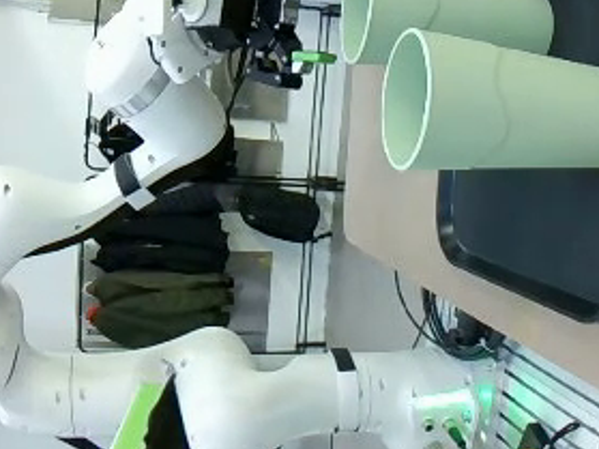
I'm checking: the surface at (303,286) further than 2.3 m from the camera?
yes
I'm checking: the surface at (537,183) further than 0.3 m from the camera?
yes
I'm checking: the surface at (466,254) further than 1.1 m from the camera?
no
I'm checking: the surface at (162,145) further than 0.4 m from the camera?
yes
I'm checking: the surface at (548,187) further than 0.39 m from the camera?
yes
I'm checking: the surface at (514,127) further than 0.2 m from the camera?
yes
